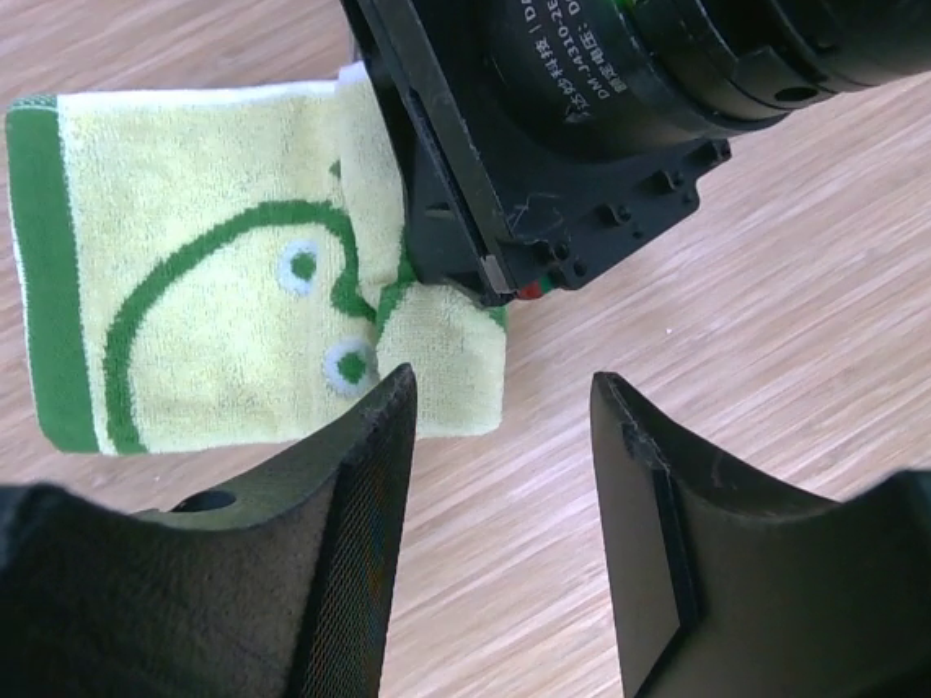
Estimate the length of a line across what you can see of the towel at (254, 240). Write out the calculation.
Physical size ≈ 13.3 cm
Edge pixels: (240, 89), (275, 443)
Size in the image = √((275 - 240)² + (443 - 89)²) = 356 px
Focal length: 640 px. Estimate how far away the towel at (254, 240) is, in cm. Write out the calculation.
Distance = focal length · physical size / size in the image = 640 · 13.3 / 356 = 23.9 cm
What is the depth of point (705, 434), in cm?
26.4
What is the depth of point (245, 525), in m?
0.061
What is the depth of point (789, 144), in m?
0.266
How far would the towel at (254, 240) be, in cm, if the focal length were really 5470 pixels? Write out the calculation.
Distance = focal length · physical size / size in the image = 5470 · 13.3 / 356 = 204.4 cm
